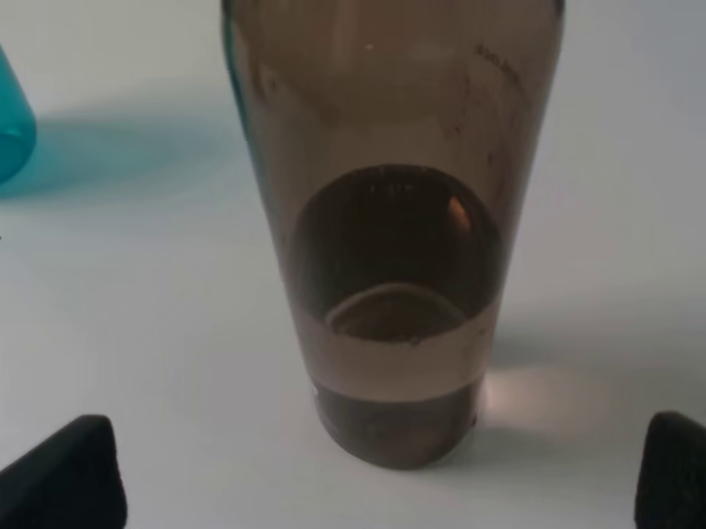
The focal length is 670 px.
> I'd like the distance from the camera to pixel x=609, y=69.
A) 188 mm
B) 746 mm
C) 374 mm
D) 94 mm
C
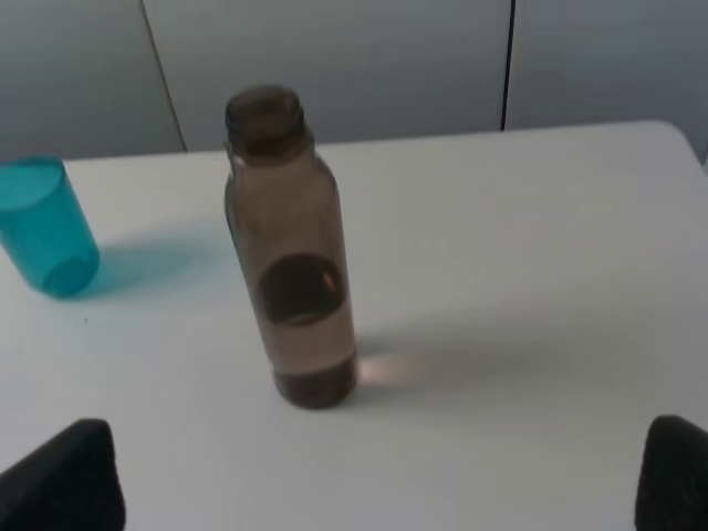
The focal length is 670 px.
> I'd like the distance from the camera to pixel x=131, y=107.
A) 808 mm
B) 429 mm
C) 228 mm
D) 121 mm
A
